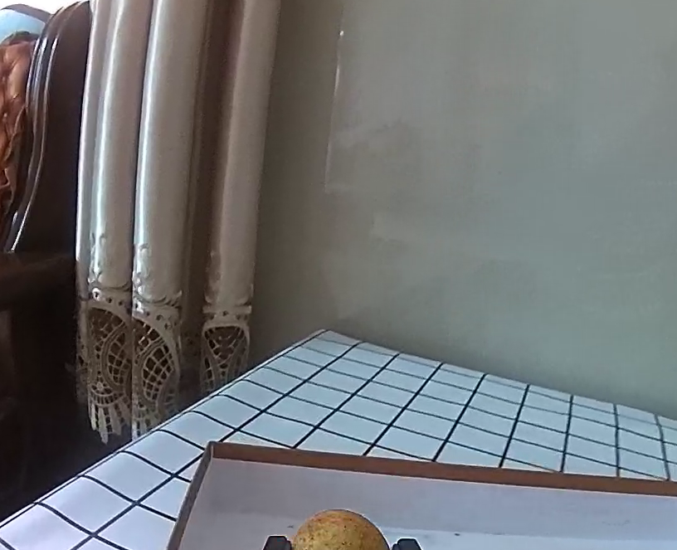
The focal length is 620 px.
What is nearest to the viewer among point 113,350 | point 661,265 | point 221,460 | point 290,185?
point 221,460

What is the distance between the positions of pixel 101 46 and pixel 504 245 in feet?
1.600

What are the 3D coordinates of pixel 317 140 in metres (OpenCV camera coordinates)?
(-0.024, -0.155, 0.701)

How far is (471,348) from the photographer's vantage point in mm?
662

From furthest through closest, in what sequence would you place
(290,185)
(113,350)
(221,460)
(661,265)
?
(290,185)
(113,350)
(661,265)
(221,460)

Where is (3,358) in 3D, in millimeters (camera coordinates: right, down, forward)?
(-400, 84, 663)

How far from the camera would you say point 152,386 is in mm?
650

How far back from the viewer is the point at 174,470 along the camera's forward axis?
378 mm

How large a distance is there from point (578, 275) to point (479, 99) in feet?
0.688

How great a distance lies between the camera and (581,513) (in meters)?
0.339

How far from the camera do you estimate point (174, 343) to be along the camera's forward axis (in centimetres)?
65.6

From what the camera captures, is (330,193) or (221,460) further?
(330,193)

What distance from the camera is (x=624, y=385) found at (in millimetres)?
600

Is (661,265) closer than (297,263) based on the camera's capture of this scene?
Yes

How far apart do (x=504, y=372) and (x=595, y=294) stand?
0.431 ft

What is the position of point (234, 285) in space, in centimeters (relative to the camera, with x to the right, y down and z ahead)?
(-11.5, 1.0, 68.5)

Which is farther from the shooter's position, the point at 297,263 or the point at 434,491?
the point at 297,263

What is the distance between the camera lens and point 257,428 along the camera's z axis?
0.454 meters

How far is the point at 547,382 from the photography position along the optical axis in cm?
63.2

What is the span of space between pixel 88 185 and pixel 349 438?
41.4 cm

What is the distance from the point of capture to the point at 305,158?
70.9 cm

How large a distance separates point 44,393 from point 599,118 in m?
0.703

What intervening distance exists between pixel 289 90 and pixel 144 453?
1.522ft
